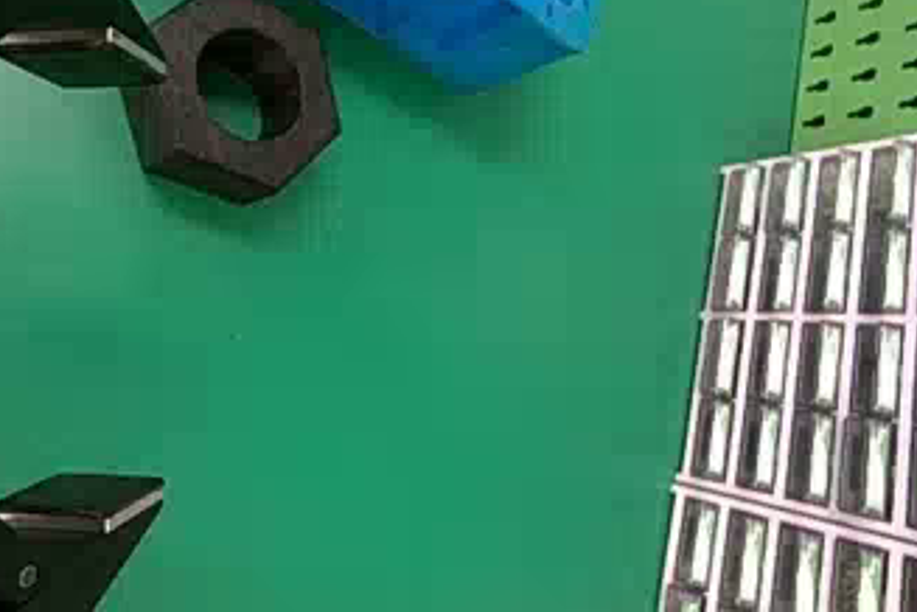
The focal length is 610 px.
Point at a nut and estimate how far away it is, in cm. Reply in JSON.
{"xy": [307, 119], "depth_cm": 28.8}
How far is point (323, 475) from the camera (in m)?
0.345
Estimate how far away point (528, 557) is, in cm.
45.0
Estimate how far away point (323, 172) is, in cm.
35.0
